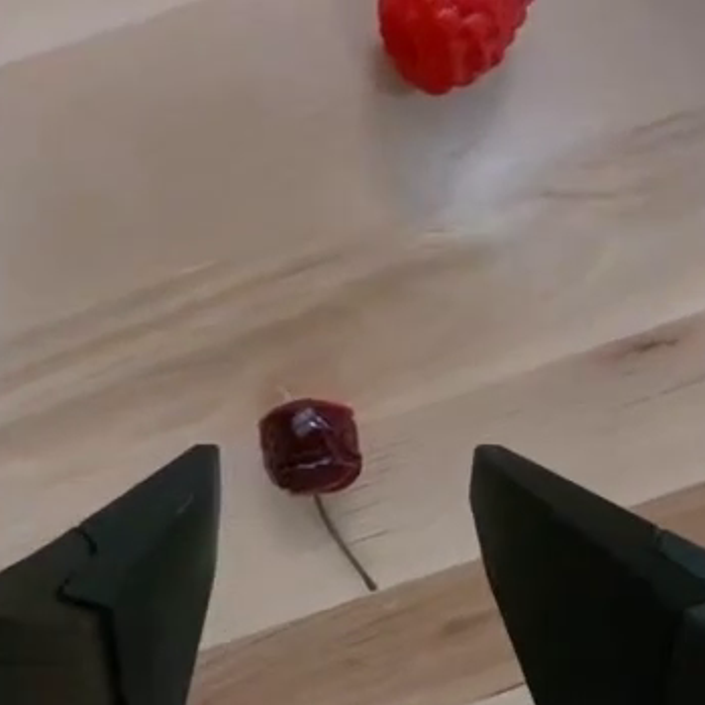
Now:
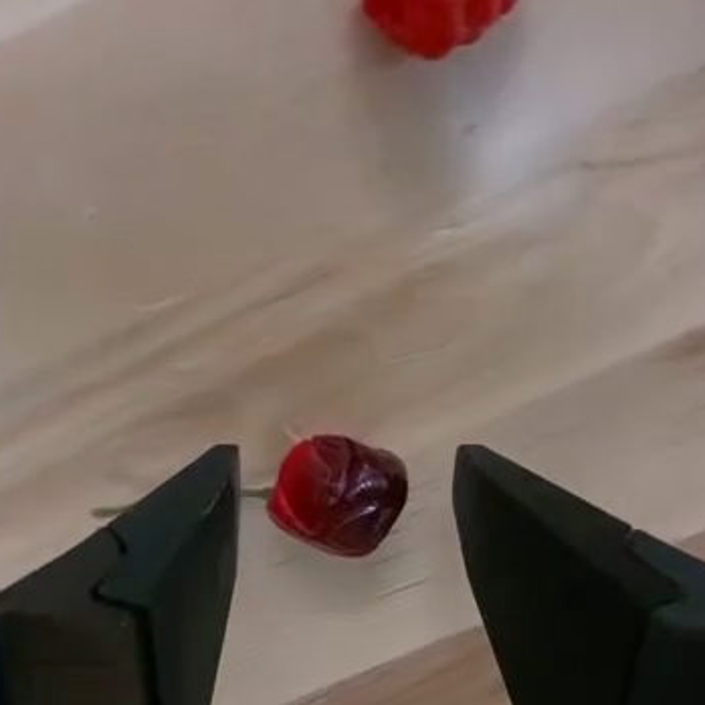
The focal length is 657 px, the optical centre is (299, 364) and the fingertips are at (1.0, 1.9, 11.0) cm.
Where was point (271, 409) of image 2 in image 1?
[270, 368]
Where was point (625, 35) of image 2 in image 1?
[585, 93]
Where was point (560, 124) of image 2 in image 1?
[529, 157]
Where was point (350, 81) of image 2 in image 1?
[365, 106]
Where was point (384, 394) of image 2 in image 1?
[368, 365]
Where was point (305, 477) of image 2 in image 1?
[288, 434]
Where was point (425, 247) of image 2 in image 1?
[412, 246]
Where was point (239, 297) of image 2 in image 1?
[253, 271]
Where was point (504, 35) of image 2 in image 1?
[491, 81]
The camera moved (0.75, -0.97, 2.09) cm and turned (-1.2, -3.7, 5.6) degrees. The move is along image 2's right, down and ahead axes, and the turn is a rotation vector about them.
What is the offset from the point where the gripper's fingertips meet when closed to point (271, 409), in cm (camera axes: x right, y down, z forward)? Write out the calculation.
Same point in image 1: (270, 368)
Lens distortion: small
With the camera's turn undone = (270, 368) rotated by (1.2, 3.7, -5.6) degrees = (312, 355)
Parallax in y = 355 - 409 = -54 px
Pixels from centre = 355 - 364 = -9 px
Depth = (focal length * move down - pixels from centre * move ahead) / parallax = (657 * (-0.97) - (-9) * 2.09) / (-54) = (-637.29 - (-18.81)) / (-54) = -618.48 / (-54) = 11.5 cm
Right of the camera = (x - centre x) * depth / focal length = (271 - 299) * 11.5 / 657 = -0.5 cm
Down from the camera = (y - centre y) * depth / focal length = (409 - 364) * 11.5 / 657 = 0.8 cm
From the fingertips = (right, down, depth) - fingertips = (-0.5, 0.8, 11.5) - (1.0, 1.9, 11.0) = (-1.5, -1.1, 0.5) cm
If I closed now, would that point be between the fingertips? maybe
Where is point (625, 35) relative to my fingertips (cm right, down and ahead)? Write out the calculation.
Same point in image 1: (585, 93)
Lens distortion: small
With the camera's turn undone = (585, 93) rotated by (1.2, 3.7, -5.6) degrees = (610, 38)
Parallax in x = 610 - 625 = -15 px
Pixels from centre = 610 - 299 = 311 px
Depth = (focal length * move right - pixels from centre * move ahead) / parallax = (657 * 0.75 - 311 * 2.09) / (-15) = (492.75 - 649.99) / (-15) = -157.24 / (-15) = 10.5 cm
Right of the camera = (x - centre x) * depth / focal length = (625 - 299) * 10.5 / 657 = 5.2 cm
Down from the camera = (y - centre y) * depth / focal length = (35 - 364) * 10.5 / 657 = -5.3 cm
From the fingertips = (right, down, depth) - fingertips = (5.2, -5.3, 10.5) - (1.0, 1.9, 11.0) = (4.2, -7.2, -0.5) cm
If I closed now, would that point be between the fingertips? no
